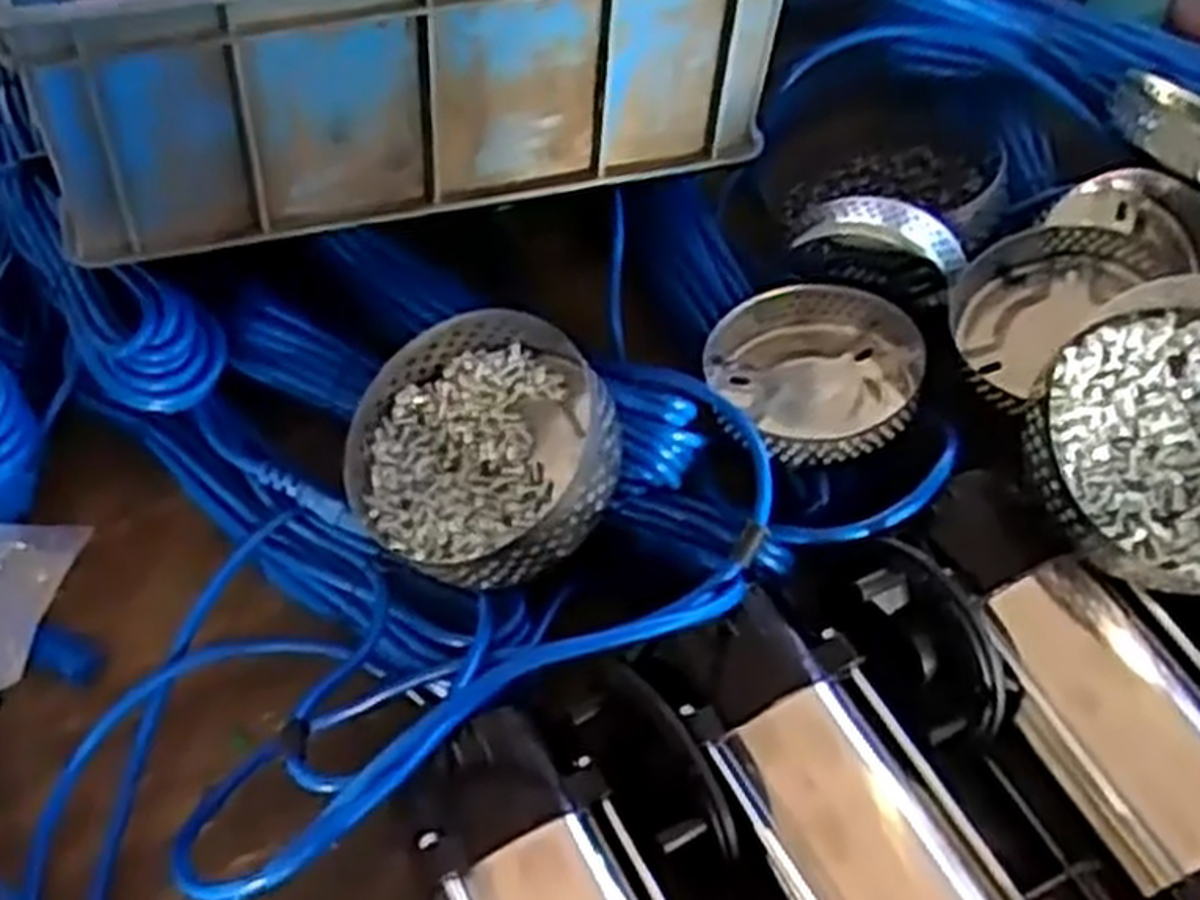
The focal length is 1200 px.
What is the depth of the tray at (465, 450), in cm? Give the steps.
Opposite edges: (482, 309), (482, 590)
Physical span ≈ 14.2 cm
Apparent span = 590 - 309 = 281 px
Distance from the camera = focal length * physical span / apparent span = 1200 * 14.2 / 281 = 60.6 cm
